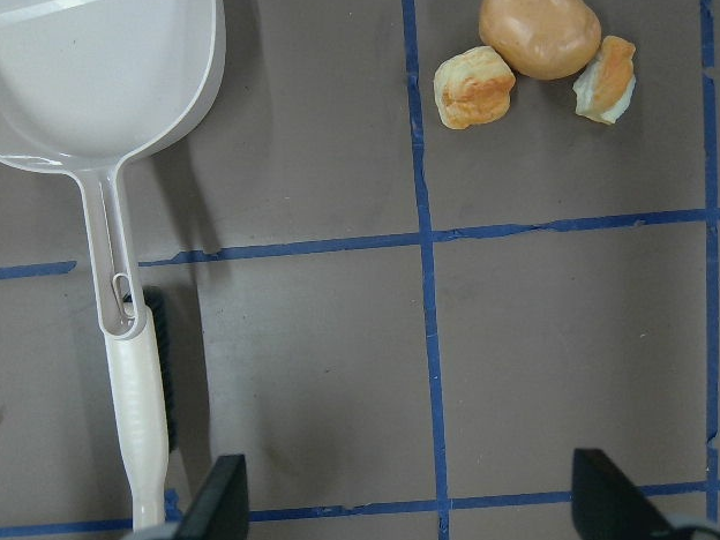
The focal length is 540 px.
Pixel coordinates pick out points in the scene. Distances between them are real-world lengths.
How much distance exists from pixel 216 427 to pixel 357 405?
12.7 centimetres

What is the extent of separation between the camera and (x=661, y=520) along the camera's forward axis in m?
0.110

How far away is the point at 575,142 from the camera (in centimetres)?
43.8

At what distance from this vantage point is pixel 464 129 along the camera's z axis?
440 millimetres

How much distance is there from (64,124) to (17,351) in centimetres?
20.4

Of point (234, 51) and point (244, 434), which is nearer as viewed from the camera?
point (234, 51)

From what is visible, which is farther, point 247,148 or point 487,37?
point 247,148

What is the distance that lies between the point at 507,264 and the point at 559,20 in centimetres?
18.8

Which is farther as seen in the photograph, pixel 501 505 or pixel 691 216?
pixel 501 505

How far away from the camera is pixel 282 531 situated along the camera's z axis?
485mm

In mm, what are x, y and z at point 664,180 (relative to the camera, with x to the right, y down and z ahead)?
(250, -74, 438)

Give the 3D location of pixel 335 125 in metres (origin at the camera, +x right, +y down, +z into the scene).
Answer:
(-0.021, -0.120, 0.445)

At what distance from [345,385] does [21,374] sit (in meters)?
0.290

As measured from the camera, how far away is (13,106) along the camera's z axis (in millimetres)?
455

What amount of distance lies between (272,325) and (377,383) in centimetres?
10.4

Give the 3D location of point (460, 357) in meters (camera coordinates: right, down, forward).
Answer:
(0.087, 0.075, 0.461)

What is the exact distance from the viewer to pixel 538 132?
17.25 inches

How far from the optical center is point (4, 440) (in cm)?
48.8

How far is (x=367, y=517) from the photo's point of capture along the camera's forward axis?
1.576ft

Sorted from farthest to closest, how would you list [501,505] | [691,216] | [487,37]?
1. [501,505]
2. [691,216]
3. [487,37]

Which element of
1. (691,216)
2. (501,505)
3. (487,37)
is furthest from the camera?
(501,505)

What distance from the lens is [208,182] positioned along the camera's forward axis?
45.5 cm

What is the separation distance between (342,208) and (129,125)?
0.191 metres
